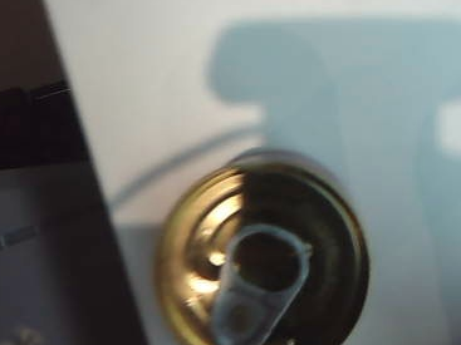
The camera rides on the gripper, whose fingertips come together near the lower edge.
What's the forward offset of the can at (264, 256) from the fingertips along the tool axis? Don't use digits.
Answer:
four centimetres
